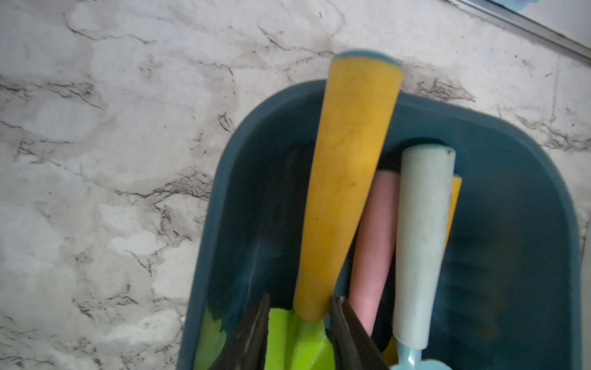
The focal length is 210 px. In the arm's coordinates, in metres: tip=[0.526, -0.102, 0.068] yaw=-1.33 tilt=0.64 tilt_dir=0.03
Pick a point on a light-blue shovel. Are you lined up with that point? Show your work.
Light-blue shovel: pixel (423, 240)
Where the gripper would land if lowered vertically: (298, 306)
Error right in the picture ≈ 0.067 m
Error up in the picture ≈ 0.027 m
Picture right, in the arm's axes = (cos(yaw), sin(yaw)) = (cos(-1.33), sin(-1.33)) = (0.238, -0.971)
Picture up, in the arm's axes = (-sin(yaw), cos(yaw)) = (0.971, 0.238)
Move = error right × picture right + error up × picture up = 0.067 × (0.238, -0.971) + 0.027 × (0.971, 0.238) = (0.042, -0.059) m
New position = tip + move = (0.526, -0.102) + (0.042, -0.059) = (0.568, -0.161) m
Length of the move = √(0.042² + (-0.059)²) = 0.072 m
Lined up (within 0.02 m)? 0.072 ≥ 0.02, so no
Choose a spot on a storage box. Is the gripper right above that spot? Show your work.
Storage box: pixel (518, 179)
Where the gripper would land if lowered vertically: (298, 306)
Error right in the picture ≈ 0.114 m
Error up in the picture ≈ 0.057 m
Picture right, in the arm's axes = (cos(yaw), sin(yaw)) = (cos(-1.33), sin(-1.33)) = (0.238, -0.971)
Picture up, in the arm's axes = (-sin(yaw), cos(yaw)) = (0.971, 0.238)
Move = error right × picture right + error up × picture up = 0.114 × (0.238, -0.971) + 0.057 × (0.971, 0.238) = (0.082, -0.097) m
New position = tip + move = (0.526, -0.102) + (0.082, -0.097) = (0.608, -0.199) m
Length of the move = √(0.082² + (-0.097)²) = 0.127 m
Lined up (within 0.02 m)? 0.127 ≥ 0.02, so no
